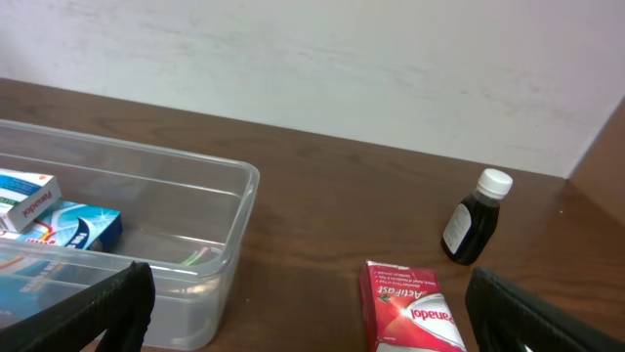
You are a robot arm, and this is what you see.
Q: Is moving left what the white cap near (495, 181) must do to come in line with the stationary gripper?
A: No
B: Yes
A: B
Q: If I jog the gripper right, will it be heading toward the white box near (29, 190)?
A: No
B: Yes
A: A
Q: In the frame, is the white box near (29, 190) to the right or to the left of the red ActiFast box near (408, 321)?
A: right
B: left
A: B
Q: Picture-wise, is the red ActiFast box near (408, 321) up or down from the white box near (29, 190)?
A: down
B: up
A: A
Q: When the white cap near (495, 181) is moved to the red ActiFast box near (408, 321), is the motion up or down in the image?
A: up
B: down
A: B
